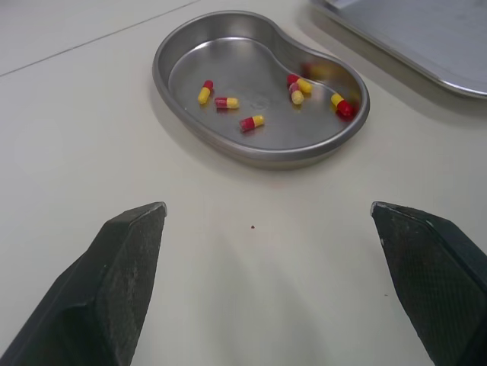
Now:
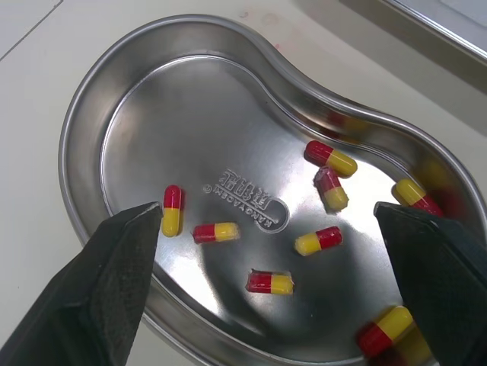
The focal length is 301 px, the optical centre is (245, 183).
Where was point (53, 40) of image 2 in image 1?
[154, 33]
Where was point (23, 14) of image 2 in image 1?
[142, 21]
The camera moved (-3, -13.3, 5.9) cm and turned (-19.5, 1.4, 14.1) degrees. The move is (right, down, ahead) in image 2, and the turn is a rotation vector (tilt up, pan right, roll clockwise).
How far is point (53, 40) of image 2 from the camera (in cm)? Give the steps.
Same point in image 1: (154, 33)
Lens distortion: small
Corrected for the turn = (154, 33) rotated by (19.5, -1.4, -14.1) degrees = (62, -90)
Parallax in y = -90 - 40 = -130 px
Pixels from centre = -90 - 183 = -273 px
Depth = (focal length * move down - pixels from centre * move ahead) / parallax = (301 * (-13.3) - (-273) * 5.9) / (-130) = (-4003.3 - (-1610.7)) / (-130) = -2392.6 / (-130) = 18.4 cm
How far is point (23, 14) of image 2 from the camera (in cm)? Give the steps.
Same point in image 1: (142, 21)
Lens distortion: small
Corrected for the turn = (142, 21) rotated by (19.5, -1.4, -14.1) degrees = (40, -105)
Parallax in y = -105 - 14 = -119 px
Pixels from centre = -105 - 183 = -288 px
Depth = (focal length * move down - pixels from centre * move ahead) / parallax = (301 * (-13.3) - (-288) * 5.9) / (-119) = (-4003.3 - (-1699.2)) / (-119) = -2304.1 / (-119) = 19.4 cm
